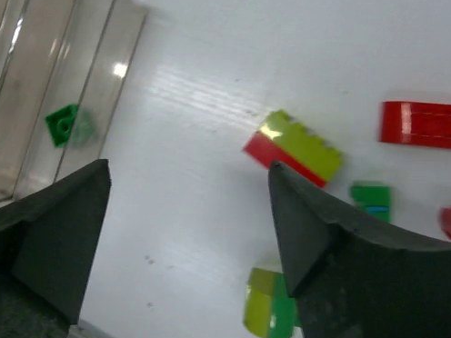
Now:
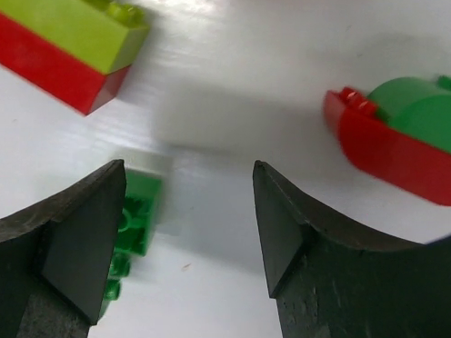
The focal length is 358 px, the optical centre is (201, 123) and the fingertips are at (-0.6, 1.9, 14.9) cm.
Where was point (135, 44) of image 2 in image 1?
[338, 167]
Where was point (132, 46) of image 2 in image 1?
[337, 167]
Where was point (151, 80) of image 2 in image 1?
[343, 185]
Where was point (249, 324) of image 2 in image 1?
out of view
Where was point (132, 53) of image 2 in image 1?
[335, 171]
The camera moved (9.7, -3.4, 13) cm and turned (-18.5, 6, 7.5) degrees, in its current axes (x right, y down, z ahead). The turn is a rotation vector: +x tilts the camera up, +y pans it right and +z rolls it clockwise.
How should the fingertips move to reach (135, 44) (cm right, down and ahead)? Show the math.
Match in image 1: (338, 167)
Lens distortion: small
Corrected for the turn = (338, 167) rotated by (18.5, -6, -7.5) degrees = (296, 35)
Parallax in x = 296 - 135 = 161 px
Pixels from centre = 296 - 201 = 95 px
Depth = (focal length · move right - pixels from centre · move ahead) / parallax = (358 · 9.7 - 95 · 13) / 161 = (3472.6 - 1235) / 161 = 2237.6 / 161 = 13.9 cm
Right of the camera = (x - centre x) · depth / focal length = (135 - 201) · 13.9 / 358 = -2.6 cm
Down from the camera = (y - centre y) · depth / focal length = (44 - 123) · 13.9 / 358 = -3.1 cm
From the fingertips = (right, down, depth) - fingertips = (-2.6, -3.1, 13.9) - (-0.6, 1.9, 14.9) = (-2.0, -5.0, -1.0) cm
Would closing now pinch that exact spot? no
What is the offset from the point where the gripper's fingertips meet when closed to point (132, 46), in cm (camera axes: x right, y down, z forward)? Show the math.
Match in image 1: (337, 167)
Lens distortion: small
Corrected for the turn = (337, 167) rotated by (18.5, -6, -7.5) degrees = (295, 35)
Parallax in x = 295 - 132 = 163 px
Pixels from centre = 295 - 201 = 94 px
Depth = (focal length · move right - pixels from centre · move ahead) / parallax = (358 · 9.7 - 94 · 13) / 163 = (3472.6 - 1222) / 163 = 2250.6 / 163 = 13.8 cm
Right of the camera = (x - centre x) · depth / focal length = (132 - 201) · 13.8 / 358 = -2.7 cm
Down from the camera = (y - centre y) · depth / focal length = (46 - 123) · 13.8 / 358 = -3.0 cm
From the fingertips = (right, down, depth) - fingertips = (-2.7, -3.0, 13.8) - (-0.6, 1.9, 14.9) = (-2.1, -4.9, -1.1) cm
Would closing now pinch that exact spot? no
